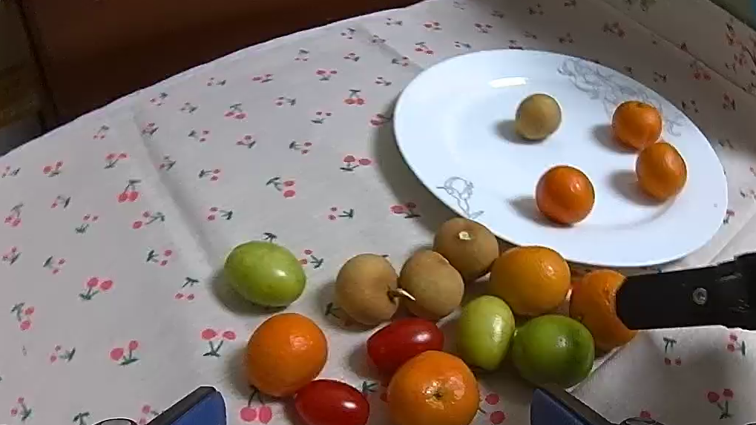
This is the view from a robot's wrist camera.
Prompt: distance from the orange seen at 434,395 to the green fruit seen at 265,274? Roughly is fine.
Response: 9 cm

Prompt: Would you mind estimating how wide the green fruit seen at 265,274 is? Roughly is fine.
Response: roughly 3 cm

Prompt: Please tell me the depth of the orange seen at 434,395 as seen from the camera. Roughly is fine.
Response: Its depth is about 19 cm.

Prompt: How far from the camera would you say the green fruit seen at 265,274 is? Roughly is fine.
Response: Roughly 23 cm.

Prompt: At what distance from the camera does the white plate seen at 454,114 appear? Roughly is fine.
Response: That's 33 cm.

